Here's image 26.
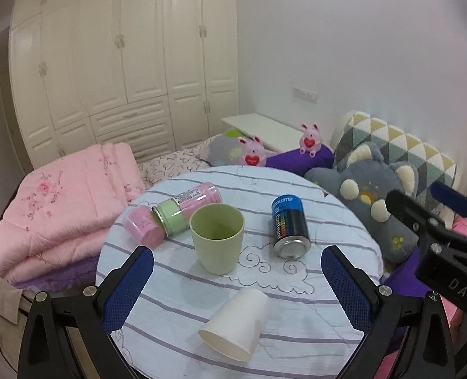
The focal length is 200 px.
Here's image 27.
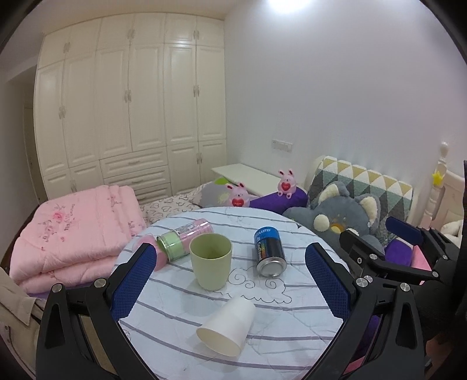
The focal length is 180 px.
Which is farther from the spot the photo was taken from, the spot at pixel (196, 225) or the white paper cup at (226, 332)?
The spot at pixel (196, 225).
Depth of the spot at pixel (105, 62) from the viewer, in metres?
About 1.166 meters.
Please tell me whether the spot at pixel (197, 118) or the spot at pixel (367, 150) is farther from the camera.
The spot at pixel (197, 118).
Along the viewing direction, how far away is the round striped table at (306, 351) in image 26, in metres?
About 0.196 meters.
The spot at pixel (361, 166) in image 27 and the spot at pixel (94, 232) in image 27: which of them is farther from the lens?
The spot at pixel (361, 166) in image 27.
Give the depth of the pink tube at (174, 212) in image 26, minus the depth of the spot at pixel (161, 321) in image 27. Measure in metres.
0.119 meters.
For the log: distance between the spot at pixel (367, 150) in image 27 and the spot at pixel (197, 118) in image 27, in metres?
About 1.788 meters.
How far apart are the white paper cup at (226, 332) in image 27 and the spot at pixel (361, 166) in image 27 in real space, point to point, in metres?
About 1.149 meters.
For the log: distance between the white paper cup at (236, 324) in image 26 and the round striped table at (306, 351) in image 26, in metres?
About 0.117 meters.
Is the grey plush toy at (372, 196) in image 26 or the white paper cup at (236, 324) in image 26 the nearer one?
The white paper cup.
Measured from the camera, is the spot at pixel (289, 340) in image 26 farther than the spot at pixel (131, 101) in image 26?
Nope.
